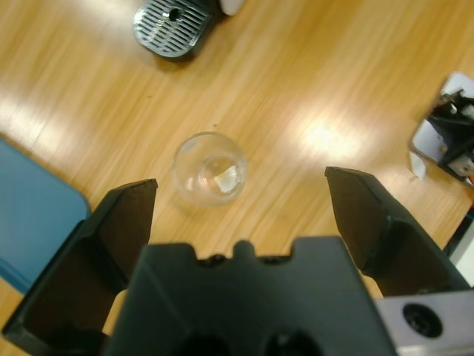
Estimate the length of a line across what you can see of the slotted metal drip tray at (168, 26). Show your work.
Physical size ≈ 9.0 cm
Edge pixels: (134, 28), (205, 28)
Size in the image = 205 − 134 = 71 px
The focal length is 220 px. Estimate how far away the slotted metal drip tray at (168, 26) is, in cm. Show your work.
Depth = focal length × physical size / size in the image = 220 × 9.0 / 71 = 27.9 cm
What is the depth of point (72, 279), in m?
0.065
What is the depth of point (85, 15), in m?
0.301
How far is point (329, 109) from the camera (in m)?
0.278
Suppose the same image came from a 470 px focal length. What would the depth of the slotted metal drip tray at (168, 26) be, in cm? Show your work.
Depth = focal length × physical size / size in the image = 470 × 9.0 / 71 = 59.6 cm
